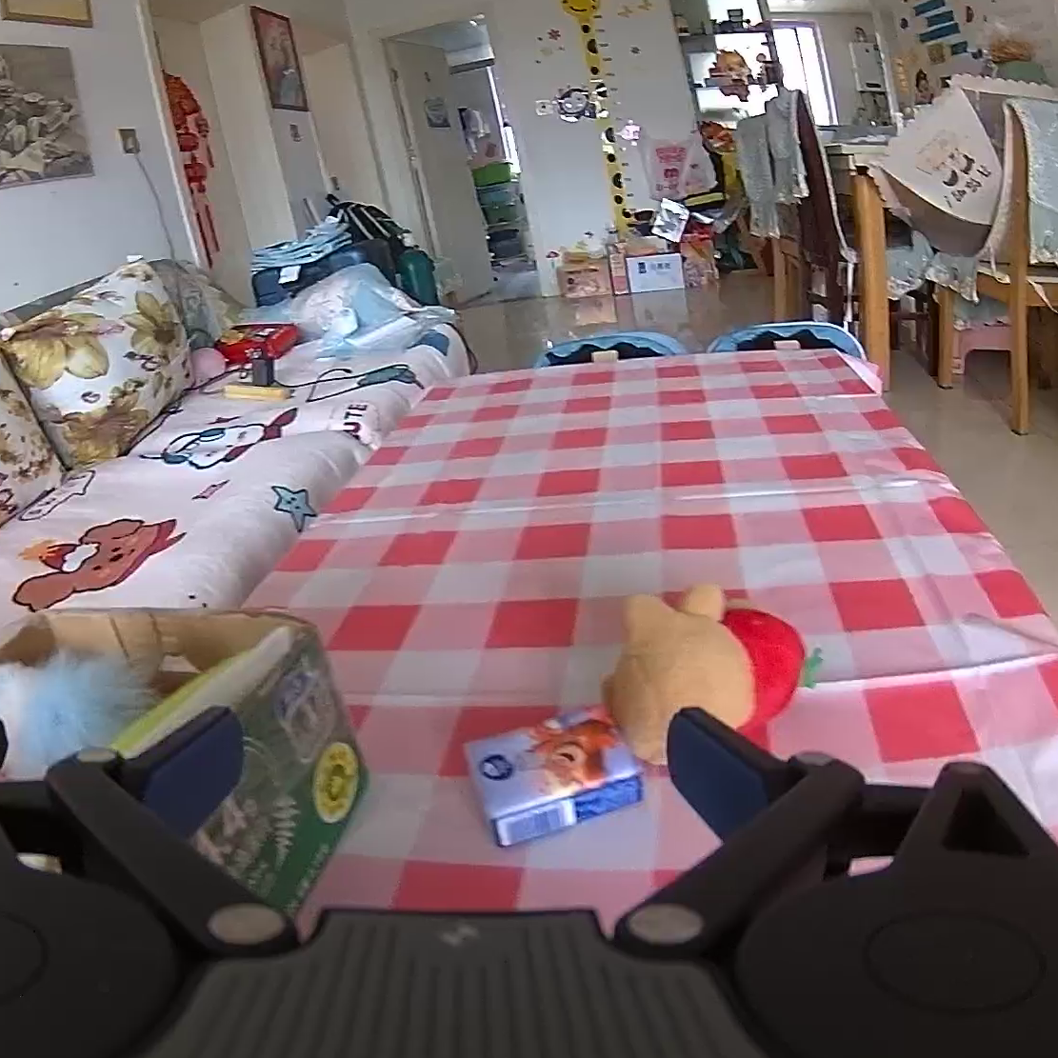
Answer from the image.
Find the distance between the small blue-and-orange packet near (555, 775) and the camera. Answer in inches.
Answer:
Its depth is about 11.8 in.
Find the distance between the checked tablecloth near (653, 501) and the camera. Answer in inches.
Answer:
Its depth is about 22.1 in.
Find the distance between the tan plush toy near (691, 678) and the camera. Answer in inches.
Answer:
Its depth is about 11.1 in.
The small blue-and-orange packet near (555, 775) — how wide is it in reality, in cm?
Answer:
Roughly 7.0 cm.
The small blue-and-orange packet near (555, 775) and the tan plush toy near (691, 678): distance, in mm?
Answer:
Around 73 mm.
